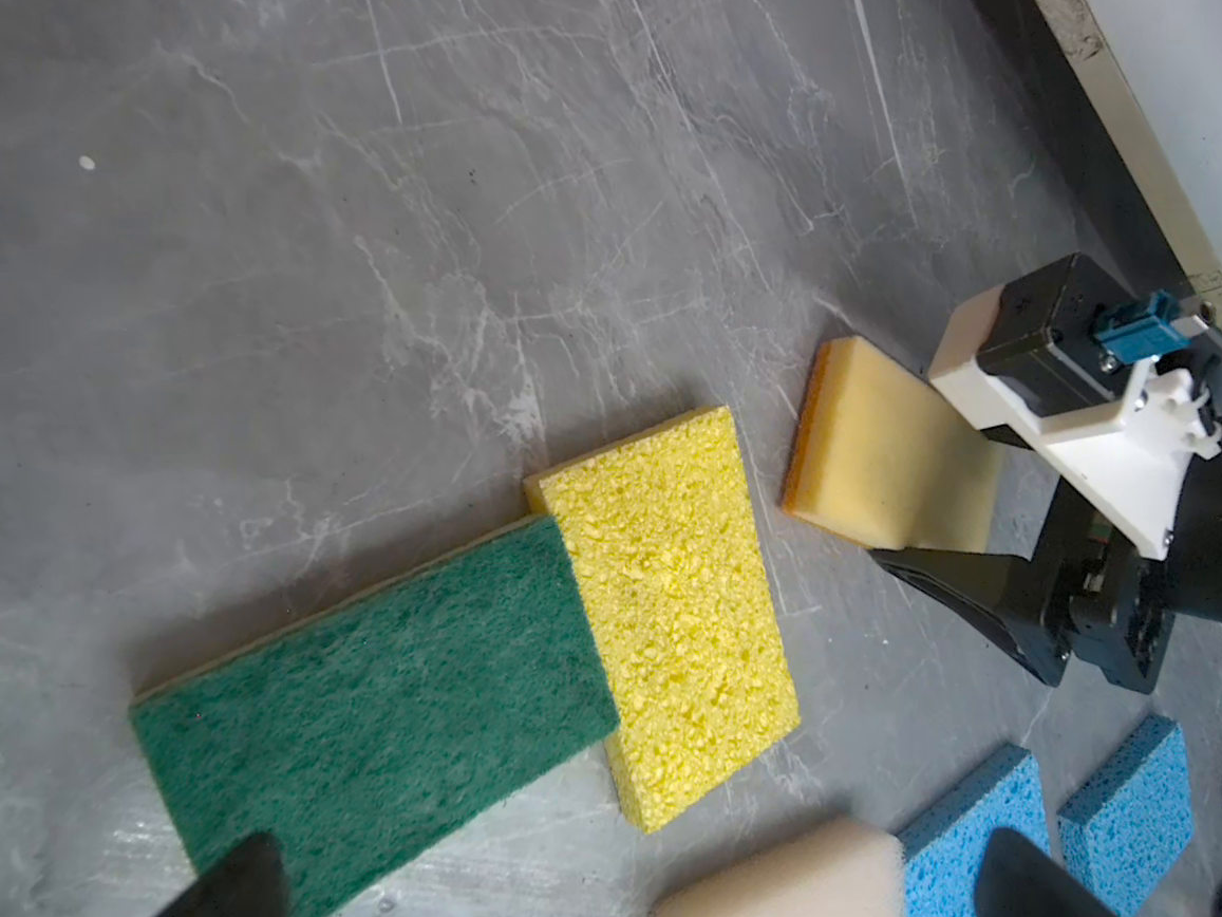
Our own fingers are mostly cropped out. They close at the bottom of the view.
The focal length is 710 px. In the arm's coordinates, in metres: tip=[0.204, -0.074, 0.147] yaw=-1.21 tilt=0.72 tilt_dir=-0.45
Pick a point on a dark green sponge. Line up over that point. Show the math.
Dark green sponge: pixel (368, 699)
Going straight down, the gripper lands at: (409, 672)
Error right in the picture ≈ -0.011 m
Error up in the picture ≈ -0.006 m
Picture right, in the arm's axes = (cos(yaw), sin(yaw)) = (cos(-1.21), sin(-1.21)) = (0.353, -0.936)
Picture up, in the arm's axes = (-sin(yaw), cos(yaw)) = (0.936, 0.353)
Move = error right × picture right + error up × picture up = -0.011 × (0.353, -0.936) + (-0.006) × (0.936, 0.353) = (-0.009, 0.008) m
Target = tip + move = (0.204, -0.074) + (-0.009, 0.008) = (0.195, -0.066) m
Distance to move = √((-0.009)² + 0.008²) = 0.012 m
Lined up already (within 0.02 m)? 0.012 < 0.02, so yes
